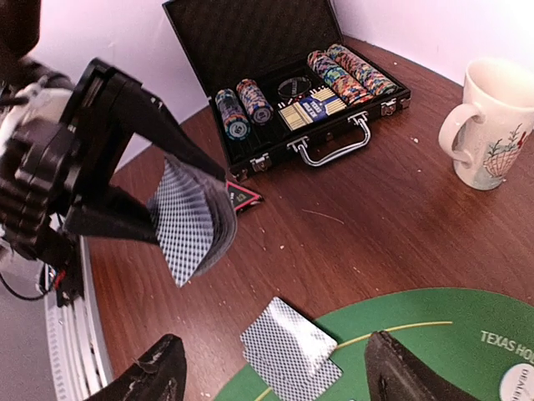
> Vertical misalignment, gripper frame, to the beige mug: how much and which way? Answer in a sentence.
The gripper's vertical error to the beige mug, expressed in its own frame, is 2.3 inches up.
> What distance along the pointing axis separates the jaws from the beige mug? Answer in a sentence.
The along-axis distance from the fingertips to the beige mug works out to 6.4 inches.
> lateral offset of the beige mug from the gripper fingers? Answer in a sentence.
The arm's lateral step to align the jaws with the beige mug is 8.3 inches right.
